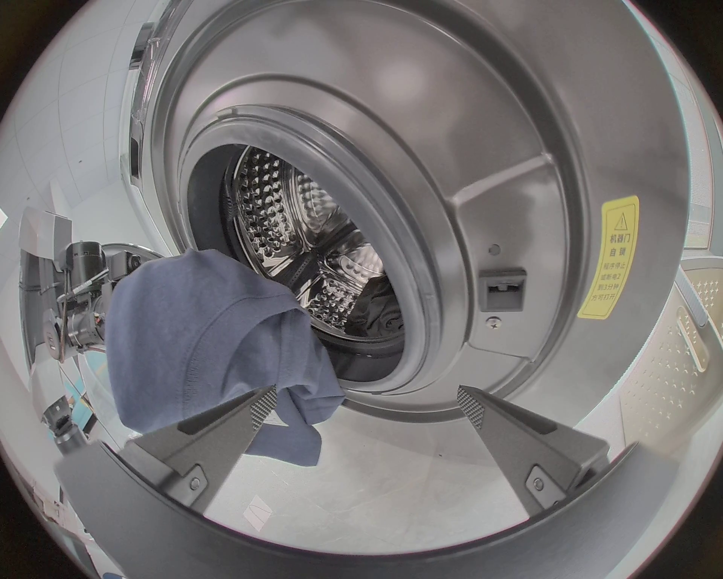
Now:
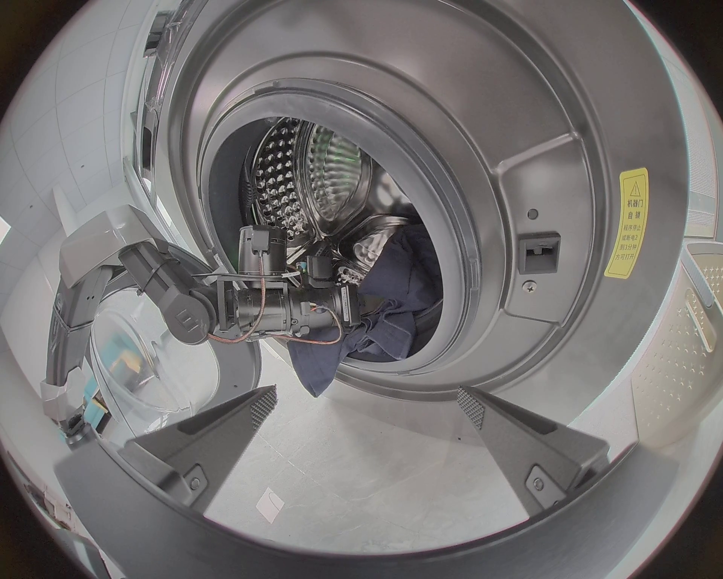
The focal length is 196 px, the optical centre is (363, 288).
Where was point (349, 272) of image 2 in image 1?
[335, 284]
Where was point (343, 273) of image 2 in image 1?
[329, 285]
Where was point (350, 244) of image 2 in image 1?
[335, 257]
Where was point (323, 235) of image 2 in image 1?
[310, 247]
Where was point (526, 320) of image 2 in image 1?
[492, 355]
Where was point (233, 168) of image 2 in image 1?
[211, 185]
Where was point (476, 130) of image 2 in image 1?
[429, 157]
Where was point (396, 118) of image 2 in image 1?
[345, 146]
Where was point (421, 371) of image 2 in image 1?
[393, 393]
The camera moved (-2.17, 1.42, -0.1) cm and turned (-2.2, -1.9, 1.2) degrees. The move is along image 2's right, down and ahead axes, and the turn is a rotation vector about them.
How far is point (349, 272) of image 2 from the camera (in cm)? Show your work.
In image 1: (335, 284)
Lens distortion: small
Corrected for the turn = (335, 284) rotated by (2.2, 1.9, -1.2) degrees = (341, 277)
Parallax in x = 341 - 349 = -8 px, too small to triangulate
Depth by eye ≈ 56.0 cm
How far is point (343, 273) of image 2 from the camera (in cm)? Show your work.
In image 1: (329, 285)
Lens distortion: small
Corrected for the turn = (329, 285) rotated by (2.2, 1.9, -1.2) degrees = (335, 278)
Parallax in x = 335 - 343 = -8 px, too small to triangulate
Depth by eye ≈ 55.9 cm
